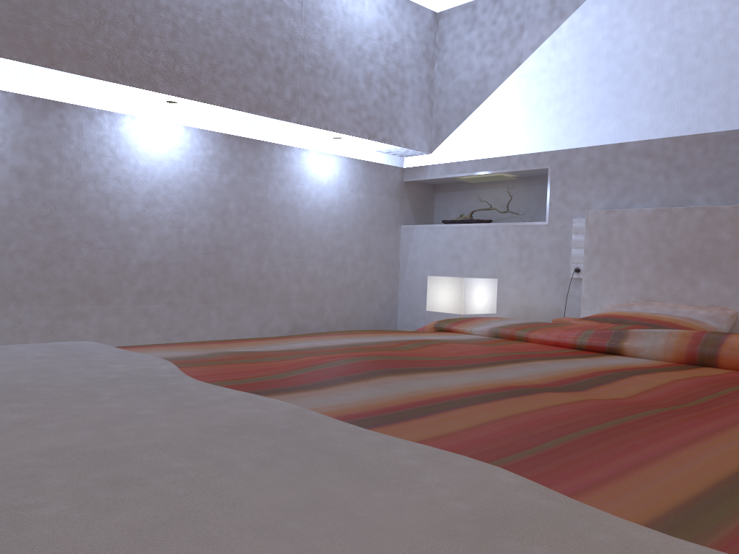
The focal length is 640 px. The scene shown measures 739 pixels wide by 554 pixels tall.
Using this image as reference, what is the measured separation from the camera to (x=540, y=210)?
3.59 meters

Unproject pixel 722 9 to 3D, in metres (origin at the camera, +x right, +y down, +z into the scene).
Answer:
(1.46, -1.11, 2.64)

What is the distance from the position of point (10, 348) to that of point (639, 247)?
244 cm

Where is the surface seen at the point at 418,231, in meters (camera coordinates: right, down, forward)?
(0.29, -0.28, 3.86)

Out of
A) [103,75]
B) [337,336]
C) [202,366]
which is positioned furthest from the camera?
[103,75]

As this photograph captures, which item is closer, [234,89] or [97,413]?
[97,413]

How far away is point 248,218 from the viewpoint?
3.21 metres

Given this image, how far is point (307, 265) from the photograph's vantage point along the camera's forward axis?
137 inches

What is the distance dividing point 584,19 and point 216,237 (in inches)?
81.5

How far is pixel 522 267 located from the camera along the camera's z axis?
3324 millimetres

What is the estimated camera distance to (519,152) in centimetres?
335

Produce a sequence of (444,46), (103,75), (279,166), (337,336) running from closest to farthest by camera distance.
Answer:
(337,336) → (103,75) → (279,166) → (444,46)

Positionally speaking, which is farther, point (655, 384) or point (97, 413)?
point (655, 384)

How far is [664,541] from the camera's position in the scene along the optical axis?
1.51ft

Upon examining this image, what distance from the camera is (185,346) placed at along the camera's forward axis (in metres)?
1.50

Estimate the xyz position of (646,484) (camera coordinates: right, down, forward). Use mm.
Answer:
(274, 205, 632)

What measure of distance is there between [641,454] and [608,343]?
1.12m

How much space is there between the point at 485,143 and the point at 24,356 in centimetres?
283

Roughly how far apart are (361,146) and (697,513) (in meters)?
3.25

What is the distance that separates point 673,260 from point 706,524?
93.0 inches

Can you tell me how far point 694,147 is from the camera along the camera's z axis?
2.71m

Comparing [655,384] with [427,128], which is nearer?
[655,384]

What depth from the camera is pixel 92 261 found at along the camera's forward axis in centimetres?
270
